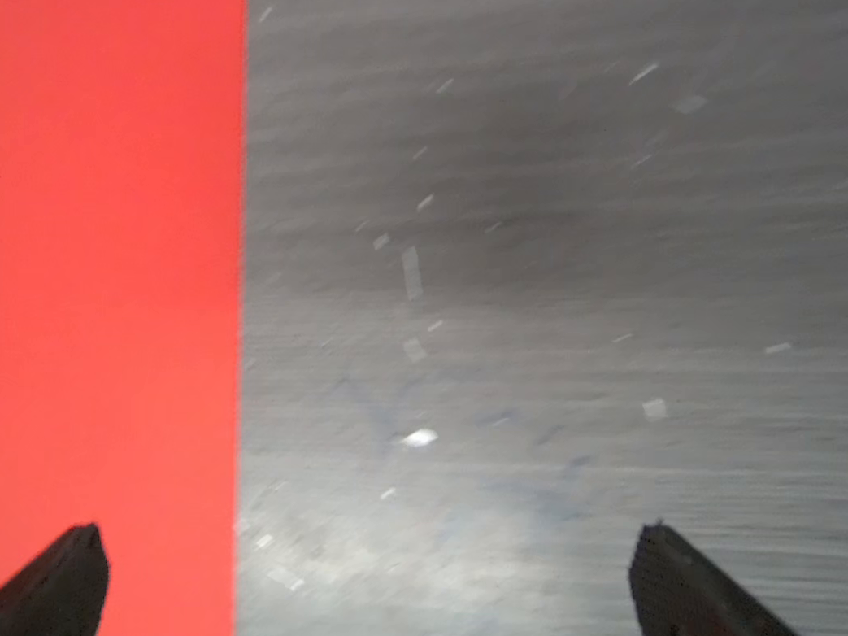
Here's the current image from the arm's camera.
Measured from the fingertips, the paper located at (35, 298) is 8.1 inches away.
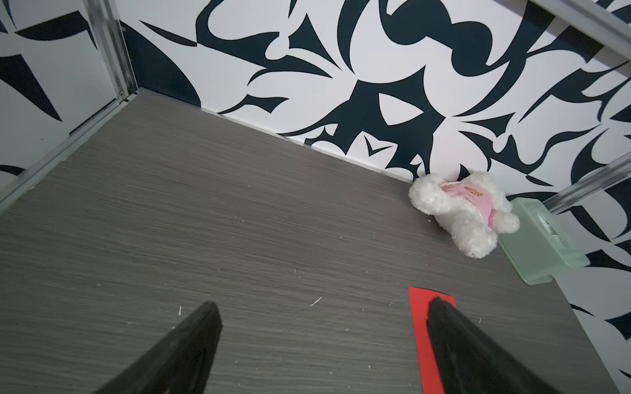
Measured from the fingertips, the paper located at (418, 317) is 15.3 inches away.
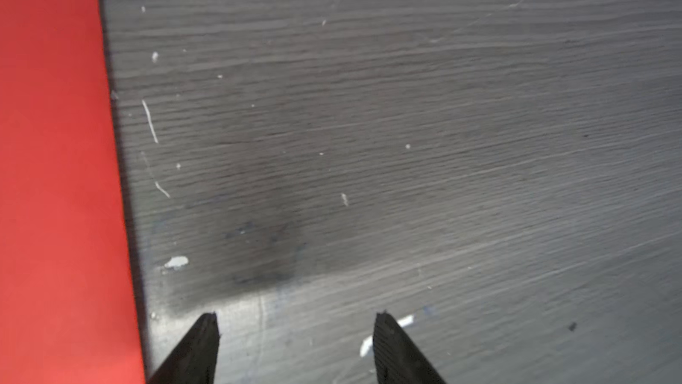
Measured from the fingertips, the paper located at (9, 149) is 4.8 inches away.
